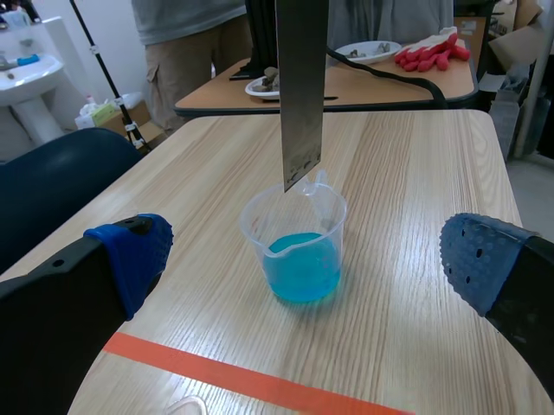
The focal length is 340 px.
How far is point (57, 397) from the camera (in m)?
0.08
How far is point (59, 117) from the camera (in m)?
2.12
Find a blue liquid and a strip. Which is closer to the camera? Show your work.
Blue liquid: at (303, 276), depth ~ 29.4 cm
Strip: at (272, 389), depth ~ 26.4 cm
Comparison: 26.4 < 29.4
Closer to the camera: strip
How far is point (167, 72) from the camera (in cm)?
107.8
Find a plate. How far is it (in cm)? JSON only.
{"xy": [368, 47], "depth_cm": 95.4}
